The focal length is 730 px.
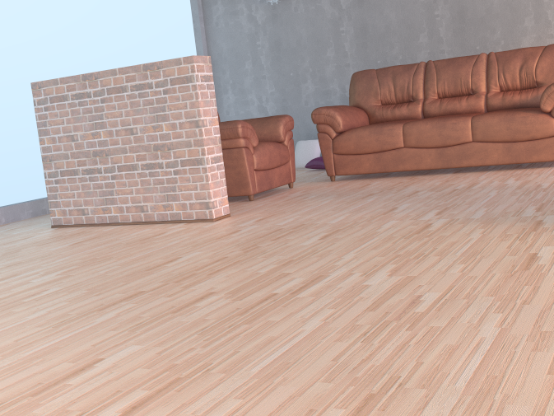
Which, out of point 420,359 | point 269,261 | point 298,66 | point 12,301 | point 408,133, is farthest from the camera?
point 298,66

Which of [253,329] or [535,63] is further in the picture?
[535,63]

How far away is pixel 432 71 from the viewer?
654 centimetres

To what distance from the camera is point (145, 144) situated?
483 centimetres

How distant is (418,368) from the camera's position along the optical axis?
5.68 ft

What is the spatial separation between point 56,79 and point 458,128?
10.0 feet

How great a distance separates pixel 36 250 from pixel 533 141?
3652mm

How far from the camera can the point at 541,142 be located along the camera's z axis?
5.49 m

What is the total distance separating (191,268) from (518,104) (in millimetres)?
3878

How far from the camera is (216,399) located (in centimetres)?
169

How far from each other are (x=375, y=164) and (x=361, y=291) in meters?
3.72

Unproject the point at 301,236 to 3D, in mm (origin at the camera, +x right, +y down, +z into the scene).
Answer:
(127, 143, 3761)

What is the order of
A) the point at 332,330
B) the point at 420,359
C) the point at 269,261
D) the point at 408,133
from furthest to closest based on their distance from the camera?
the point at 408,133 → the point at 269,261 → the point at 332,330 → the point at 420,359

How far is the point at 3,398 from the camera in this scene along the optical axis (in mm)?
1864

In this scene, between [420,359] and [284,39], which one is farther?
[284,39]

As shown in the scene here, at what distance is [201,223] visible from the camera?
4.66 m

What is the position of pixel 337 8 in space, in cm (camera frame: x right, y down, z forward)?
(66, -217, 788)

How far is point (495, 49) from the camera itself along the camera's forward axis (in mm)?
7195

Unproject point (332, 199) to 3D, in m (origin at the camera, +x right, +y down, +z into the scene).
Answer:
(0.39, -0.06, 5.10)

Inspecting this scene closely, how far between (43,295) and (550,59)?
15.4 feet

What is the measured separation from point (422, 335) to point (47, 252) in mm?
2814

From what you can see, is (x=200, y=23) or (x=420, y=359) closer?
(x=420, y=359)

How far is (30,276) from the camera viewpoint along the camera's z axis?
3.51 metres
